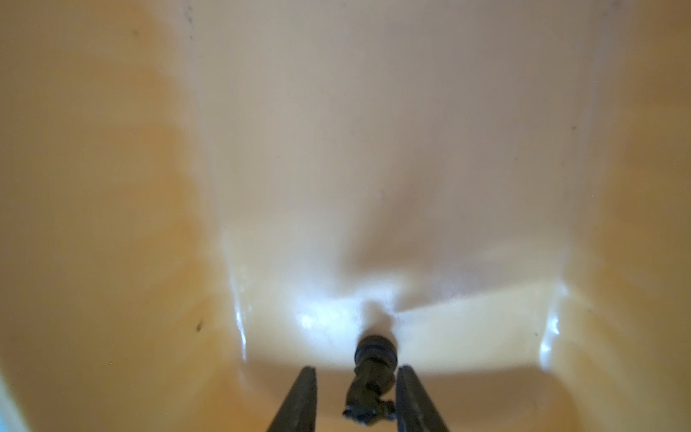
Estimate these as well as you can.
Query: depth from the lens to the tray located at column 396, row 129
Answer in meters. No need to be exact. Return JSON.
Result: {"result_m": 0.09}
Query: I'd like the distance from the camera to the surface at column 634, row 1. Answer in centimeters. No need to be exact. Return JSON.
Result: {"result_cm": 7}
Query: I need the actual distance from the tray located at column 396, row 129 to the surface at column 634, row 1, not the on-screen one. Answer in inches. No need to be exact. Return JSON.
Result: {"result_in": 3}
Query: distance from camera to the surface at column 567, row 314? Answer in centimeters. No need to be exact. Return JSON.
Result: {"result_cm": 10}
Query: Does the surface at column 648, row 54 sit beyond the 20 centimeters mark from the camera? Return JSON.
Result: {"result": false}
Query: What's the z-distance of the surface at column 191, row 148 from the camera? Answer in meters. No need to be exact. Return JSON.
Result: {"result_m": 0.10}
